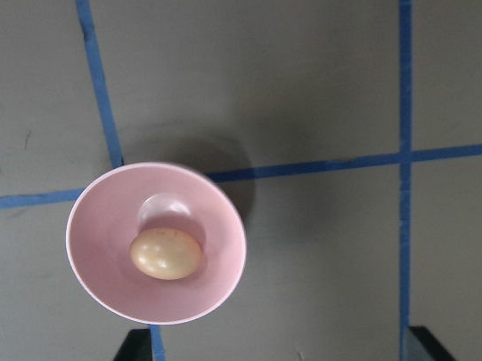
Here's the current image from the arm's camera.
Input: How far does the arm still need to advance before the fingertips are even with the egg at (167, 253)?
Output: 18.6 centimetres
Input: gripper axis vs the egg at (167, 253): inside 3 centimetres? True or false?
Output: false
